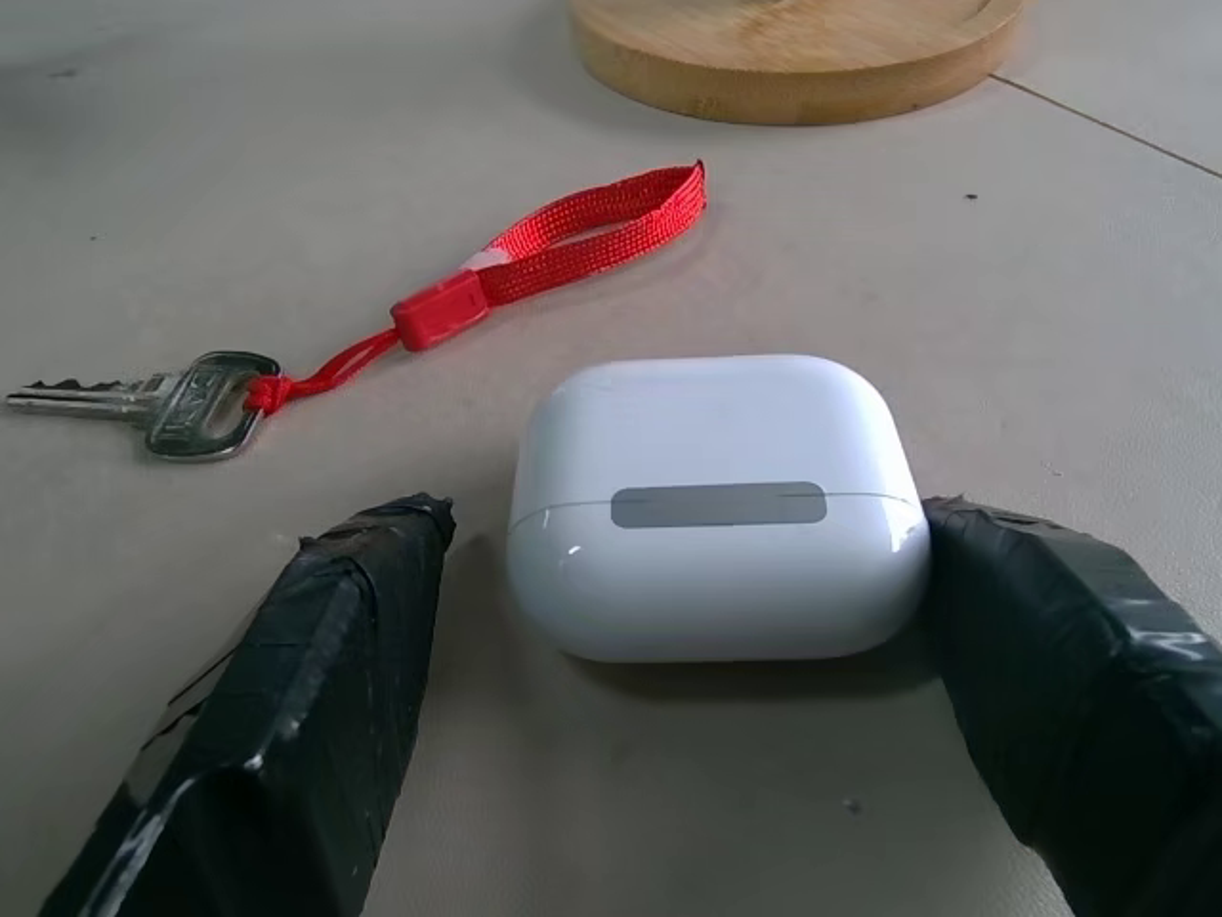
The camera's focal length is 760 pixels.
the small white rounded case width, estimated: 0.048 metres
